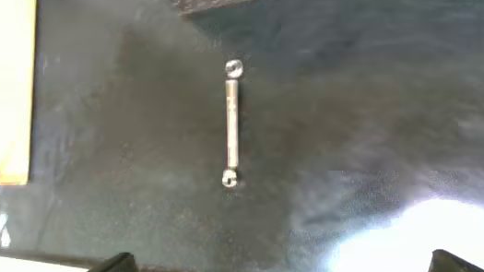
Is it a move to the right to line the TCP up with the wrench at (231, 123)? No.
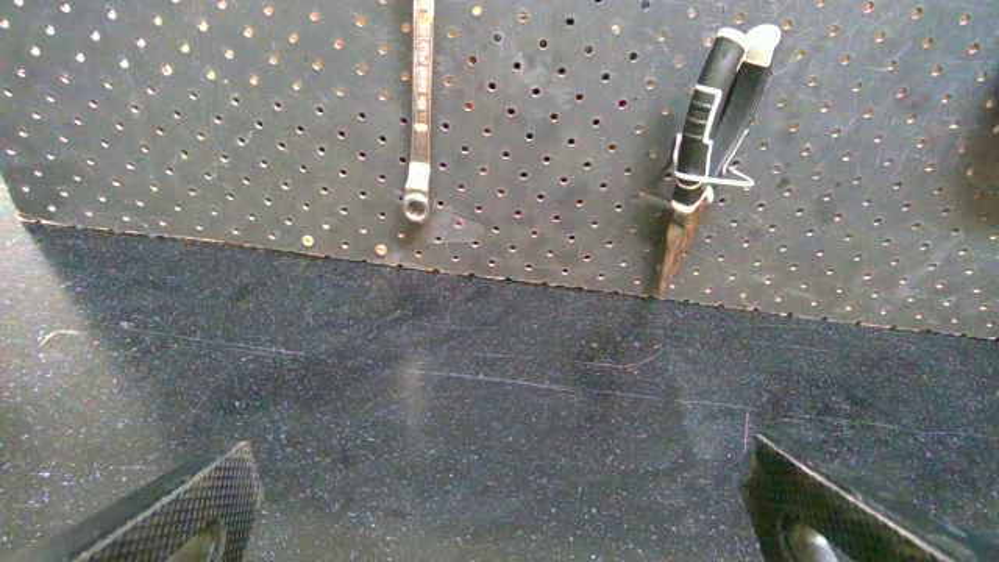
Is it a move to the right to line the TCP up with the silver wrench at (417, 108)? No.
